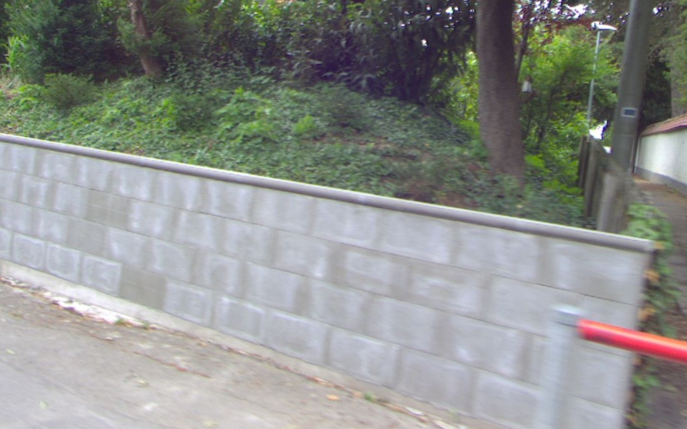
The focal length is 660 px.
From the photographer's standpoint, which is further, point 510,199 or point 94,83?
point 94,83

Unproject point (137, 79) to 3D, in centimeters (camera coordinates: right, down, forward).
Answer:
(-321, -204, 1031)

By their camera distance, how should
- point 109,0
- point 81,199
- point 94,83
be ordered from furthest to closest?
point 109,0 → point 94,83 → point 81,199

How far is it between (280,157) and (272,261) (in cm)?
268

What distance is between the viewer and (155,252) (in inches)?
198

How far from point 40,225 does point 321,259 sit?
2951 millimetres

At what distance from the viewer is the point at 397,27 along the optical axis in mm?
8970

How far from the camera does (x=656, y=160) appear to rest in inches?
966

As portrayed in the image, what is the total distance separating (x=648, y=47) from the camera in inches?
295

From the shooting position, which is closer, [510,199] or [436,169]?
[436,169]

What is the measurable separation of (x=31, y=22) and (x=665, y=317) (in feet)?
31.0

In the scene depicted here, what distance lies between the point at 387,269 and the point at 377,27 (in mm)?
6148

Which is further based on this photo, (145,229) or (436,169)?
(436,169)

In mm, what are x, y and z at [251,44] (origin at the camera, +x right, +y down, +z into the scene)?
(-1388, -2488, 9919)

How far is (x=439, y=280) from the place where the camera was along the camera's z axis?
3.75m

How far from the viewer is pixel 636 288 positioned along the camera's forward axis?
10.5 feet

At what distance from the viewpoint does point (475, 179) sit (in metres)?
6.94

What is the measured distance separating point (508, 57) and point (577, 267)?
4.61 metres

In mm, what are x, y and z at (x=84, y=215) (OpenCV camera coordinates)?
(-2117, 5, 5482)

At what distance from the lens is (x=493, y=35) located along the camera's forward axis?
746 cm

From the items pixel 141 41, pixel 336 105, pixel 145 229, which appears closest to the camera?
pixel 145 229

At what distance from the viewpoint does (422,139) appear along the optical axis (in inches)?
311

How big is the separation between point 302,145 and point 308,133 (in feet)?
1.13
